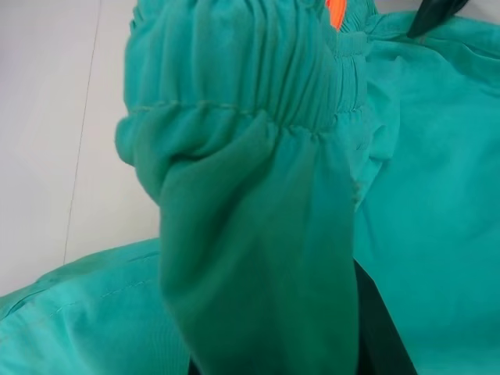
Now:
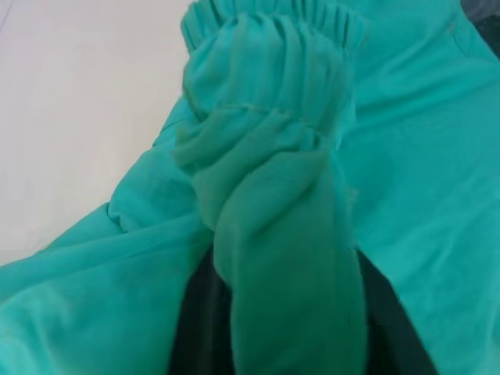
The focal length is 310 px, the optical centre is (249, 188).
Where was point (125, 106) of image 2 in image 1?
hidden
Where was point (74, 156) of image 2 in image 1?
hidden
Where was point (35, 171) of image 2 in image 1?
hidden
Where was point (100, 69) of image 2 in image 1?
hidden
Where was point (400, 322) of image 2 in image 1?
on the gripper
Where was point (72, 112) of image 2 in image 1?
hidden
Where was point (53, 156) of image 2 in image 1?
hidden
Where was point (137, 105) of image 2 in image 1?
hidden
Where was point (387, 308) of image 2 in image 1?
on the gripper
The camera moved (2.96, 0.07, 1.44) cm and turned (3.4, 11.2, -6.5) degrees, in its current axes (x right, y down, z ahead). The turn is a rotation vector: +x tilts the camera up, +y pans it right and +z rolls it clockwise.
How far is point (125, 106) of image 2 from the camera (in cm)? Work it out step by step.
In image 1: hidden, so can't triangulate
Estimated depth ≈ 23.5 cm
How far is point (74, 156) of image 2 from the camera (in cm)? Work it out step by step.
In image 1: hidden, so can't triangulate
Estimated depth ≈ 21.9 cm
